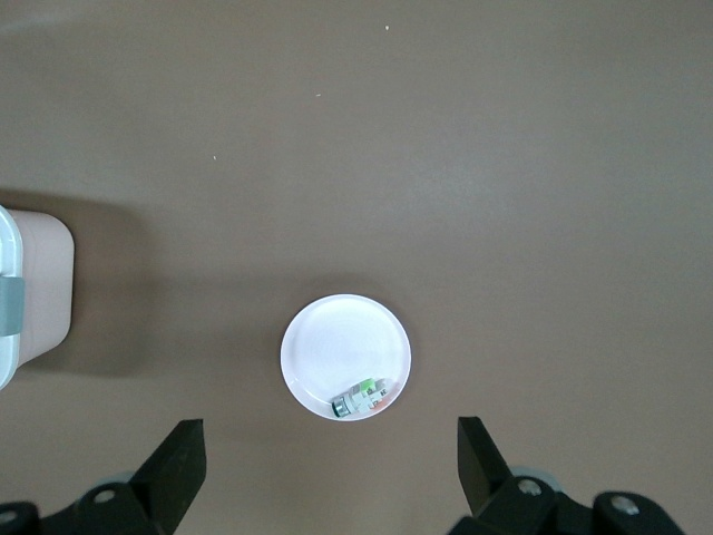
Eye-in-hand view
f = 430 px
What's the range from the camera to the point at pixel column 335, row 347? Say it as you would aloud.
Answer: twenty-four inches
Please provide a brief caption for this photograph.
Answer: Overhead robotic view of a tabletop scene
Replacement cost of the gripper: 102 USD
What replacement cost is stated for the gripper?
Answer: The stated replacement cost of the gripper is 102 USD.
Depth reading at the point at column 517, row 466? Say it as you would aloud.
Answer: twenty-five inches
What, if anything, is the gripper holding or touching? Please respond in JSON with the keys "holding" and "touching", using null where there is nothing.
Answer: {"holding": null, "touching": null}
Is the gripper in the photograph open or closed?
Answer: The gripper is open.
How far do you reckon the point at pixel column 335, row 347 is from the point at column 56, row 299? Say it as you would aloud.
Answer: fifteen inches
